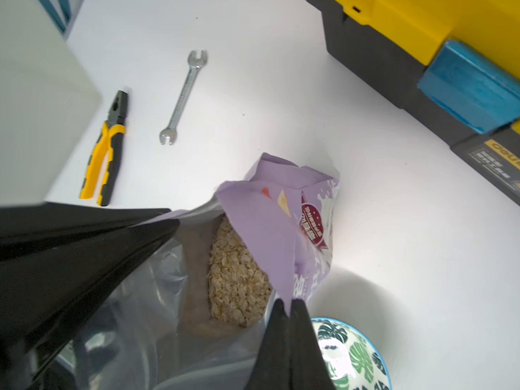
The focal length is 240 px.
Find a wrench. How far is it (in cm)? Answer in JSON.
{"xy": [196, 63], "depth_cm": 37.3}
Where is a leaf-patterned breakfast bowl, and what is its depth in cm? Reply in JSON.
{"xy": [353, 359], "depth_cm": 28.3}
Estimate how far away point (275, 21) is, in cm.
35.6
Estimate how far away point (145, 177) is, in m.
0.377
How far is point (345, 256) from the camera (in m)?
0.302
